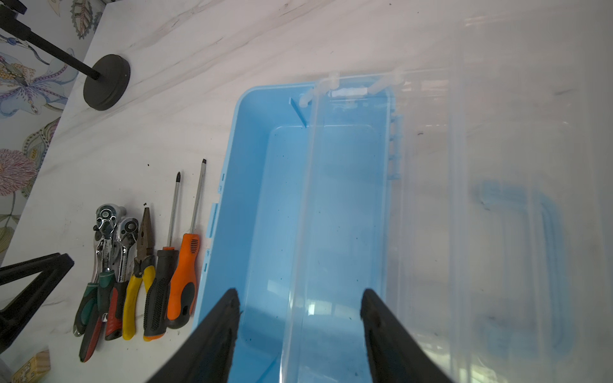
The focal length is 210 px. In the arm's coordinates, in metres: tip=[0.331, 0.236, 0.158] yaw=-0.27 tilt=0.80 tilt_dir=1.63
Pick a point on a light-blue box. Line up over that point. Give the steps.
Light-blue box: at (265, 199)
Where the gripper would land: (340, 270)
Error right in the picture ≈ -0.085 m
Error up in the picture ≈ 0.076 m
Picture right, in the arm's axes = (cos(yaw), sin(yaw)) = (cos(-0.27), sin(-0.27)) = (0.964, -0.267)
Picture up, in the arm's axes = (-sin(yaw), cos(yaw)) = (0.267, 0.964)
Move = error right × picture right + error up × picture up = -0.085 × (0.964, -0.267) + 0.076 × (0.267, 0.964) = (-0.062, 0.096) m
New position = tip + move = (0.331, 0.236) + (-0.062, 0.096) = (0.269, 0.332) m
Distance to move = √((-0.062)² + 0.096²) = 0.114 m
Lined up before moving (within 0.02 m)? 0.114 ≥ 0.02, so no
